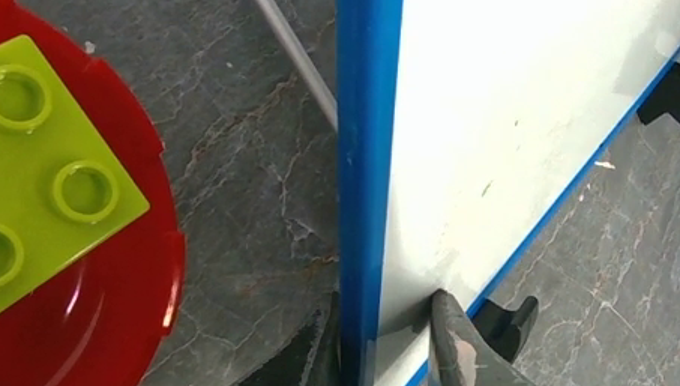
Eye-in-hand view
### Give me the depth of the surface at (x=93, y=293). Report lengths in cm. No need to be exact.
13 cm.

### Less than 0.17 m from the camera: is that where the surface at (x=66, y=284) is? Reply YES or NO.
YES.

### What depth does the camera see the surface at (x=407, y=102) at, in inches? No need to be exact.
3 in.

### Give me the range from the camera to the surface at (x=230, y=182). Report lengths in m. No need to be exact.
0.17 m.

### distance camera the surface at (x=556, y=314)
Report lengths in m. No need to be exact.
0.24 m.

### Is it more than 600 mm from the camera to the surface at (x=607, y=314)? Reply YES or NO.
NO.

